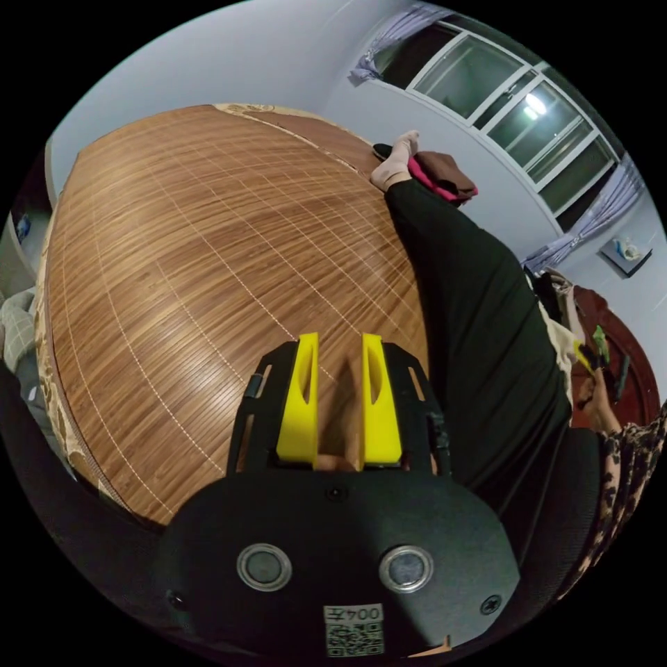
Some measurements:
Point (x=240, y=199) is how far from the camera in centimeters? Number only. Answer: 25.5
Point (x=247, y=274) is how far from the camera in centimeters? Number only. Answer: 21.5
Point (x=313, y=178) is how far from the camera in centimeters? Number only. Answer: 37.4
